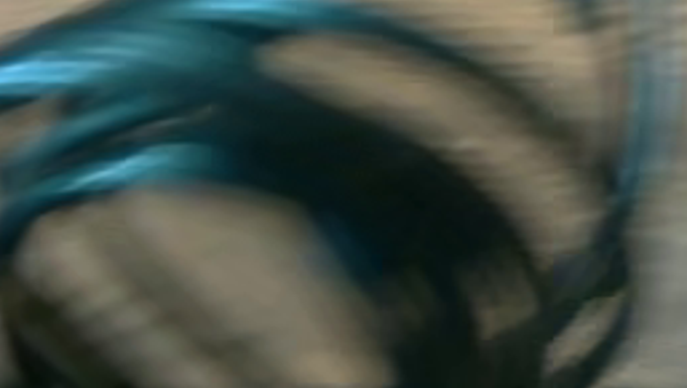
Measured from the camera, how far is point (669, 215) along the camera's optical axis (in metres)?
0.240

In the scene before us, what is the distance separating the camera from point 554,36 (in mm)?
286

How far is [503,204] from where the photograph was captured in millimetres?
273

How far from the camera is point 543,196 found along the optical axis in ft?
0.872

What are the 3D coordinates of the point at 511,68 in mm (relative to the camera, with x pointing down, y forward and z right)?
(-42, 291, 57)

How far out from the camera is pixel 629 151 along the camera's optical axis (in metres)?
0.254

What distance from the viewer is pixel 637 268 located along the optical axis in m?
0.240

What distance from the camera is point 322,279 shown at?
30.7 centimetres

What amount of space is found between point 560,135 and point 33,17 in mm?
353

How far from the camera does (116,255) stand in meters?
0.381

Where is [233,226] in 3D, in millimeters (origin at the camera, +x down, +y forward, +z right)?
(13, 344, -43)

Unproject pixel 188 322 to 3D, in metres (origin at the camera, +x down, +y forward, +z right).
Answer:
(0.050, 0.339, -0.060)

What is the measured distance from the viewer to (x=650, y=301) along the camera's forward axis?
0.767 ft
